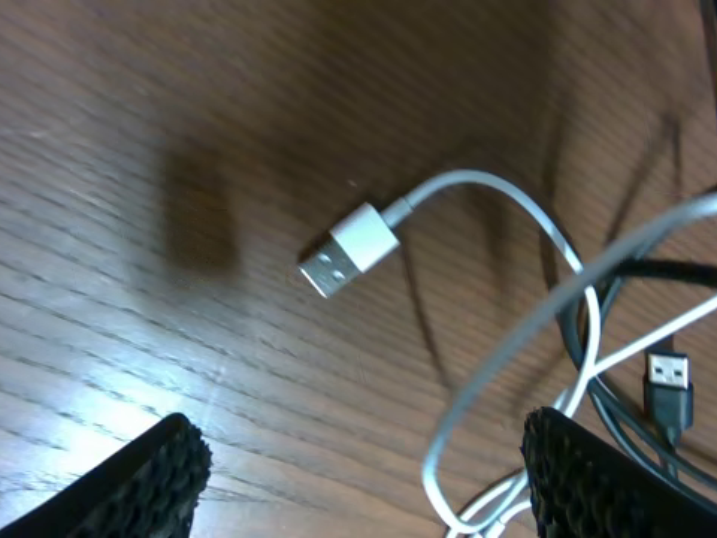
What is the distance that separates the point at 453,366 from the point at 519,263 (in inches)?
1.53

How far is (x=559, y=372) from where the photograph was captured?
16.9 cm

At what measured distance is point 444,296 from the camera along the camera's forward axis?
0.486ft

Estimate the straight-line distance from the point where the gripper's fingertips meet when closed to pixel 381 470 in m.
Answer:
0.07

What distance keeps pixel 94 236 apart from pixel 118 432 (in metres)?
0.05

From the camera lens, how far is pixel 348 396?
14.8 centimetres

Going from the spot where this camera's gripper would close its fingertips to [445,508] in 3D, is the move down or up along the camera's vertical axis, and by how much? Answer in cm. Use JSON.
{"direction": "down", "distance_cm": 5.0}

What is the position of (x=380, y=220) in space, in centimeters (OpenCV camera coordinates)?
(0.6, -1.3, 13.2)

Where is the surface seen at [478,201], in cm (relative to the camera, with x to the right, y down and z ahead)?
(3.6, -2.0, 14.3)

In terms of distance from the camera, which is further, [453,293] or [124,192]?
[453,293]

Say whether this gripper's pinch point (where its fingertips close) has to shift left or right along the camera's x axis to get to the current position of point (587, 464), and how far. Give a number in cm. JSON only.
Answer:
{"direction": "right", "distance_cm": 3.5}

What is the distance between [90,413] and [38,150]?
6.7 cm

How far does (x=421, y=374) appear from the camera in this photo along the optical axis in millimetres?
153

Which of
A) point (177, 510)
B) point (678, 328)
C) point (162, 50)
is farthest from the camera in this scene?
point (678, 328)

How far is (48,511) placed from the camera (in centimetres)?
6.0

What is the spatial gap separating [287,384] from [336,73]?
8.6 centimetres

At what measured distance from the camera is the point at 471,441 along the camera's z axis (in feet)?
0.54

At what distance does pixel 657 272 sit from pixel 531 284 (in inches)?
1.79

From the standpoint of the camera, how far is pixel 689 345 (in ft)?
0.60

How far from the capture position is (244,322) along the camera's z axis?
13.3 cm

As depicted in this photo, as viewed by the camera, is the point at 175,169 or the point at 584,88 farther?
the point at 584,88

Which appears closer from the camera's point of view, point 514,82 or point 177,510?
point 177,510

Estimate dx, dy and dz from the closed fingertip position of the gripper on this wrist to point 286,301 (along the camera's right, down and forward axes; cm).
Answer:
(-2.0, -2.5, 3.9)

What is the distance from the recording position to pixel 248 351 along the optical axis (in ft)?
0.44

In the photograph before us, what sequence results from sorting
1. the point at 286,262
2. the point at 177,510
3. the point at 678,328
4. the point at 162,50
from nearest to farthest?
the point at 177,510 → the point at 162,50 → the point at 286,262 → the point at 678,328

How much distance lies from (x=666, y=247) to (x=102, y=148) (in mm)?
178

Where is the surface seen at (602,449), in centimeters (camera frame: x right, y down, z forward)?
(3.9, 2.9, 7.7)
